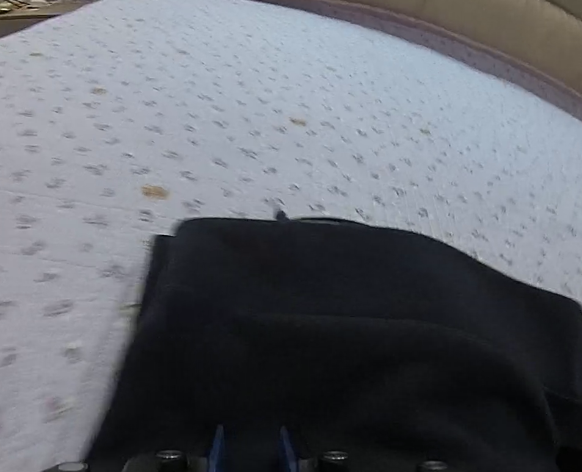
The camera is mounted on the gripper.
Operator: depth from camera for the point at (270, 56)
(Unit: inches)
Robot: 28 inches
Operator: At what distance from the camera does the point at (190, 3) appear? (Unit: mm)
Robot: 1025 millimetres
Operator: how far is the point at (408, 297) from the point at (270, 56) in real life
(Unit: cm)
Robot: 60 centimetres
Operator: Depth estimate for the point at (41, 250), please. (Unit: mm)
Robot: 264 millimetres
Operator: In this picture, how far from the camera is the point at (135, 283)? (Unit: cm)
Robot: 26 centimetres
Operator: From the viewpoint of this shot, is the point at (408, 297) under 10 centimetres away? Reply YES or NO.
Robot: NO
